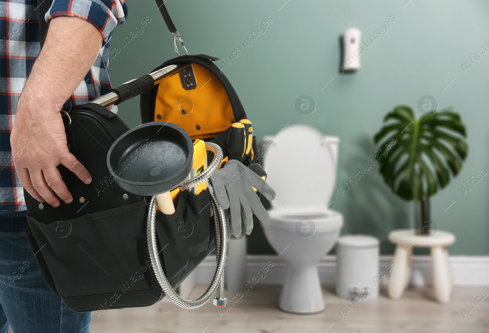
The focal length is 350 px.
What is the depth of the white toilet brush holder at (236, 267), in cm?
190.5
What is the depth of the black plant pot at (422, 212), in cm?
183.7
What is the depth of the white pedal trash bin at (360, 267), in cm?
177.5
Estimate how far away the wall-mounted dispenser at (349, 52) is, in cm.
192.9
